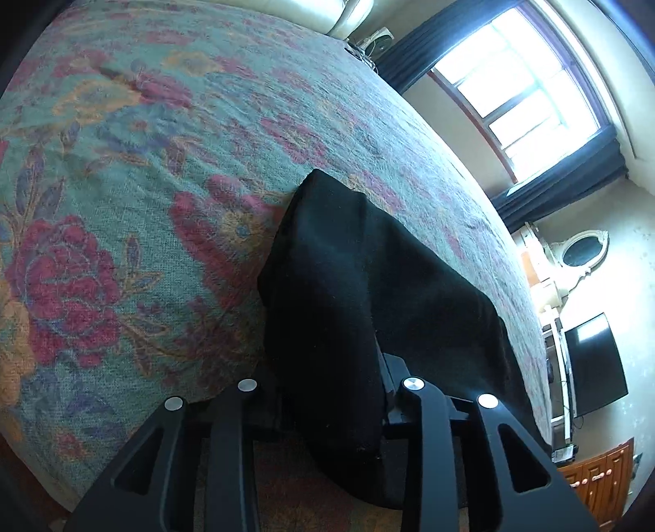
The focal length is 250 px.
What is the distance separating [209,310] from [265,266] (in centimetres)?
3.8

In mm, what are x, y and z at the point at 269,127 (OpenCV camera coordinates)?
(-56, -137, 201)

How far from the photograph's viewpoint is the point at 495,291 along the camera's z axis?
1.553ft

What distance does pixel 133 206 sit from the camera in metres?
0.092

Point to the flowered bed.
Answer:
(164,185)

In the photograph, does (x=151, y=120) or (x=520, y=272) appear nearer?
(x=151, y=120)

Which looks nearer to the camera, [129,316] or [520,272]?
[129,316]

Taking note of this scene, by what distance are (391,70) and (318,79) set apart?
262.9 cm

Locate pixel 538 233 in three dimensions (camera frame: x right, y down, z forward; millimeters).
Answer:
(2737, -538, 2408)

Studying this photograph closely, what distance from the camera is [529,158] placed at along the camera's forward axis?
89.46 inches

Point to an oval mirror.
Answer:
(583, 253)

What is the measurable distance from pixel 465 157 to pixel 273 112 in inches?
128.10

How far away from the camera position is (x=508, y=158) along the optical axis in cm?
241.6

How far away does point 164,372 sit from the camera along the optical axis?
7.7 cm

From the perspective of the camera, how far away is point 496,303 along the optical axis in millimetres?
446

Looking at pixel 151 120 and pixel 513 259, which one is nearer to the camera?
pixel 151 120

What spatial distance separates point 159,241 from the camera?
0.319 ft

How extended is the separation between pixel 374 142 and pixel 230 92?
9.93 inches

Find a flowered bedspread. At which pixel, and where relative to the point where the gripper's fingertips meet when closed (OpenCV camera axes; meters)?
(164,164), offset (-0.094, -0.098, -0.018)

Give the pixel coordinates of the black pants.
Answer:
[380,287]

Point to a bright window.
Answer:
(527, 82)

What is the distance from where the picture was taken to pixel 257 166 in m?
0.165
